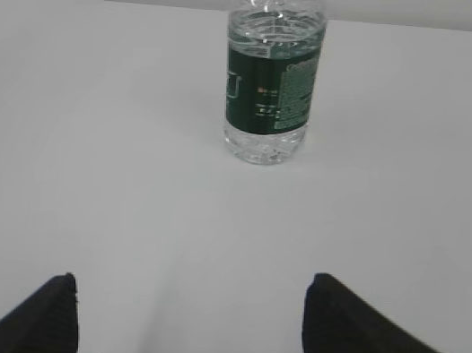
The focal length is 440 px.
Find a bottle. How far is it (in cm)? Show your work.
Location: (270, 84)
Opposite edges: (227, 80), (314, 83)
Size in pixels = sqrt((314 - 227)^2 + (83 - 80)^2) = 87 px
True size ≈ 5.5 cm
Depth = focal length * true size / size in pixels = 440 * 5.5 / 87 = 27.8 cm
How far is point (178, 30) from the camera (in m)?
0.491
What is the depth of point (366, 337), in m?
0.085
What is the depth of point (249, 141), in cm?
30.2
